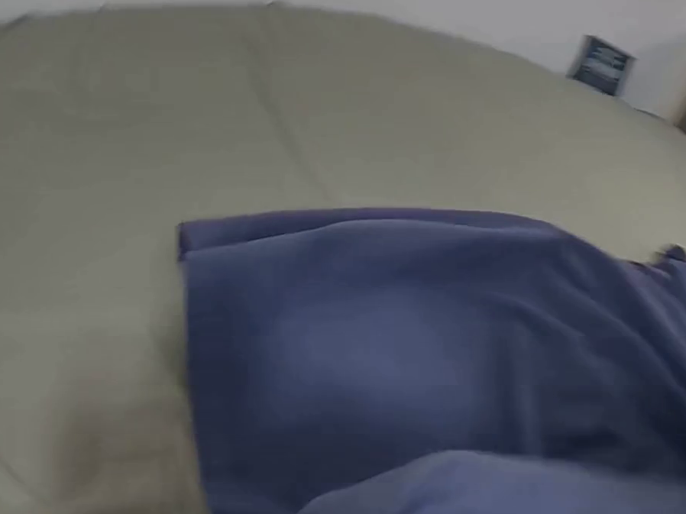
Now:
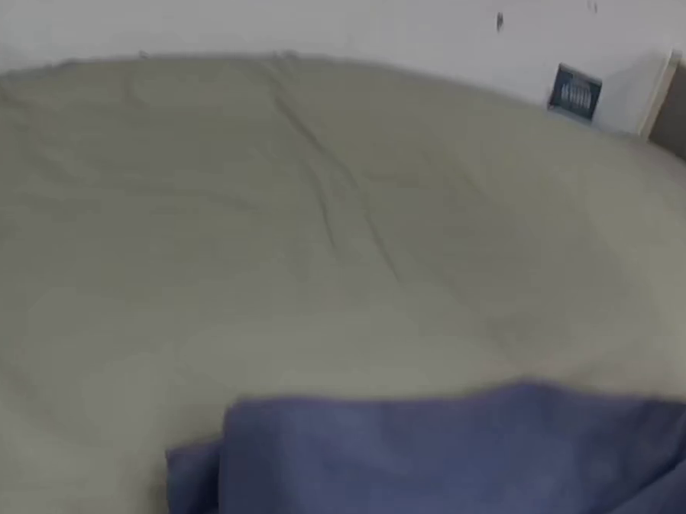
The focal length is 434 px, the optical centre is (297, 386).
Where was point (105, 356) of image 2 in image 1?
out of view
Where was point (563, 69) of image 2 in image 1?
[591, 40]
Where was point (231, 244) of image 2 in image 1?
[170, 400]
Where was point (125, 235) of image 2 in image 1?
[32, 377]
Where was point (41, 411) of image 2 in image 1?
out of view
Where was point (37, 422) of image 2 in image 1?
out of view
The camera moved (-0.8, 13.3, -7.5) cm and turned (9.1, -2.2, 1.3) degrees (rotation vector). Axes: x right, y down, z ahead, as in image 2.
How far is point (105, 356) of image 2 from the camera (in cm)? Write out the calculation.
In image 1: out of view, so can't triangulate
Depth by eye ≈ 20.9 cm
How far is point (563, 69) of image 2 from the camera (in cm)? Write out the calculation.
In image 1: (591, 40)
Lens distortion: too large to triangulate
Depth by eye ≈ 85.2 cm
